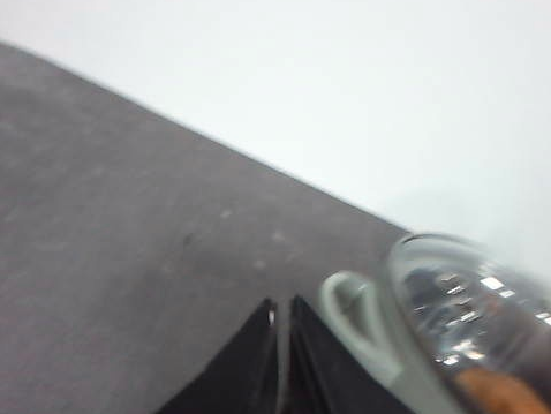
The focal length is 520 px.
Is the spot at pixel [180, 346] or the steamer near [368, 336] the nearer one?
the steamer near [368, 336]

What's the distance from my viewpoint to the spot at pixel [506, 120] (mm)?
752 mm

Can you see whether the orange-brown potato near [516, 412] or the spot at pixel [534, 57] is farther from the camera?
the spot at pixel [534, 57]

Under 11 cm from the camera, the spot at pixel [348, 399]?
yes

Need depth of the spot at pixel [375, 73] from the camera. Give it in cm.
72.8 cm

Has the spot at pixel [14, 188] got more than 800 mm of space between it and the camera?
no

